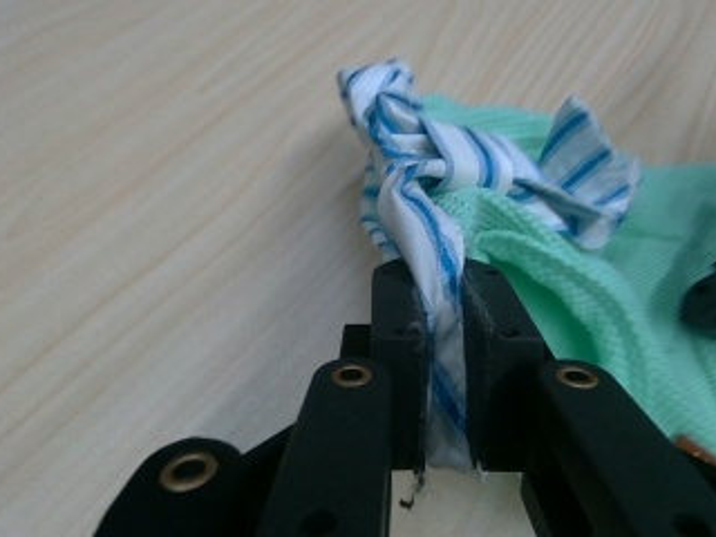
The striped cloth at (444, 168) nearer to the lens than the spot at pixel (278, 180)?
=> Yes
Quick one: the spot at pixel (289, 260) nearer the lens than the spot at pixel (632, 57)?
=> Yes
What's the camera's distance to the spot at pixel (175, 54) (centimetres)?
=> 24.1 cm
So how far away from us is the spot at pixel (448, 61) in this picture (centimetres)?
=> 23.8 cm
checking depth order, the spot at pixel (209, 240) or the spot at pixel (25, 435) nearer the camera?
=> The spot at pixel (25, 435)
